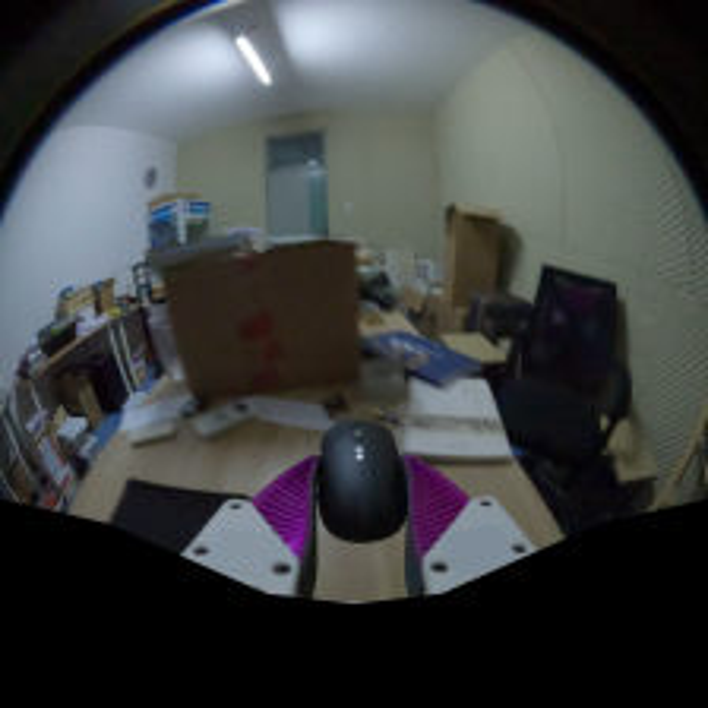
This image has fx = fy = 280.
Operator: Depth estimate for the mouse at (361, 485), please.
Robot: 0.123 m
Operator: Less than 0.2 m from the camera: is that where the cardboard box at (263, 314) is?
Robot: nope
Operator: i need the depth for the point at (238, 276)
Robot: 0.481 m
